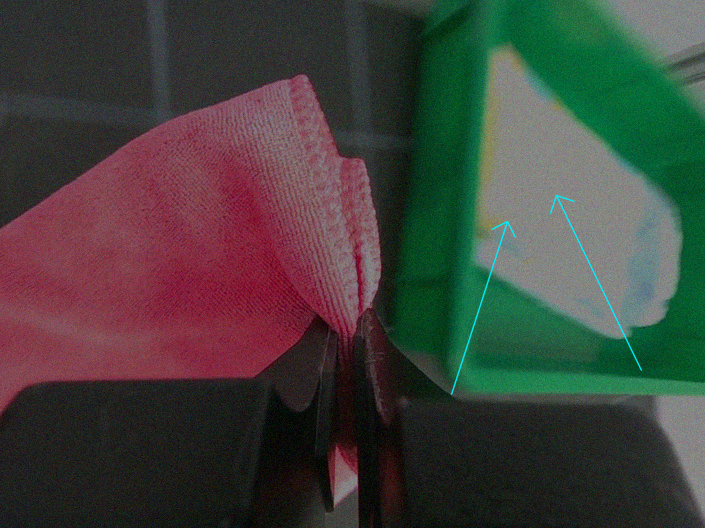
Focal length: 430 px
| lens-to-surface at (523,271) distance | 297 millimetres. |
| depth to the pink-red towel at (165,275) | 139 millimetres. |
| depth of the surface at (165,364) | 140 millimetres. |
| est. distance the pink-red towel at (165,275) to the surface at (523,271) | 238 millimetres. |
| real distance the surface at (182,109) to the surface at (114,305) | 97 millimetres. |
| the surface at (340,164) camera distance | 127 millimetres. |
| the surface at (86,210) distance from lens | 139 millimetres. |
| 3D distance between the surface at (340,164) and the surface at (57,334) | 106 millimetres. |
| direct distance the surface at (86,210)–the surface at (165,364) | 57 millimetres. |
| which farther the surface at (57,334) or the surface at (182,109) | The surface at (182,109). |
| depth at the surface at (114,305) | 139 millimetres. |
